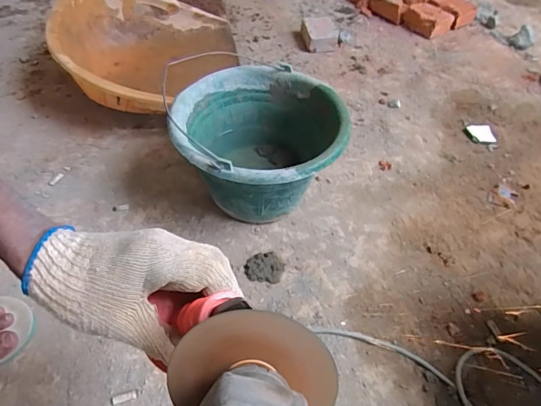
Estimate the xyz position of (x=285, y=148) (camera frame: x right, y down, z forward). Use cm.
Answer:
(2.6, -9.6, 71.9)

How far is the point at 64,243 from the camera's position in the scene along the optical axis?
0.914 feet

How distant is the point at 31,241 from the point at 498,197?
29.26 inches

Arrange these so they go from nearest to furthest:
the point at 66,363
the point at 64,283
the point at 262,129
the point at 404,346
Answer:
1. the point at 64,283
2. the point at 66,363
3. the point at 404,346
4. the point at 262,129

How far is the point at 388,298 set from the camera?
0.625m

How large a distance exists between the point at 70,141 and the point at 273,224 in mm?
426

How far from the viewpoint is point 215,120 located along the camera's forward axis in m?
0.692

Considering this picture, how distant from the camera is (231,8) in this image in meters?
1.081

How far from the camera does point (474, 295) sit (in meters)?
0.634

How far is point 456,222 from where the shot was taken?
0.719m

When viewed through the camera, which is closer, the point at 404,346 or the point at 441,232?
the point at 404,346

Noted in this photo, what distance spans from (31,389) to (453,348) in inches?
21.96

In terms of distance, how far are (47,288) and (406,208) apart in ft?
1.997

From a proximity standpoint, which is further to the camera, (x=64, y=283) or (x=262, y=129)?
(x=262, y=129)

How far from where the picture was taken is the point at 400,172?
779mm

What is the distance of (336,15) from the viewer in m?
1.089

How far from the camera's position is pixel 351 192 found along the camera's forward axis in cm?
74.0

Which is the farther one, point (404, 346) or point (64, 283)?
point (404, 346)

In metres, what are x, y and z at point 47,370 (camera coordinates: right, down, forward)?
(-0.291, 0.219, 0.505)

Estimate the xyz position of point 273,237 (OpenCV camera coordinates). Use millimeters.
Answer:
(5, 57, 671)

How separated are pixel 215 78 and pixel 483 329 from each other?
549mm

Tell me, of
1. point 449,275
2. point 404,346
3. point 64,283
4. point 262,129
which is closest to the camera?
point 64,283

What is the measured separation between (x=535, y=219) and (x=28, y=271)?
30.28 inches
